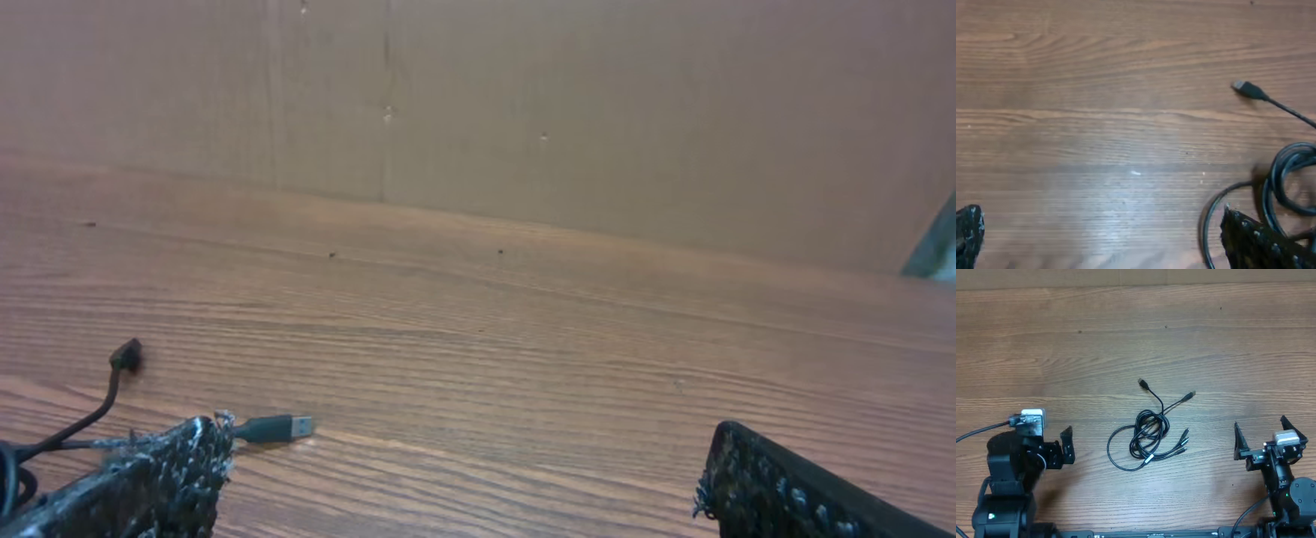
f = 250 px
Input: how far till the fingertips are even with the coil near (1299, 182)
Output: ~0.165 m.
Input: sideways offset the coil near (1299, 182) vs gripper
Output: Right 0.230 m.
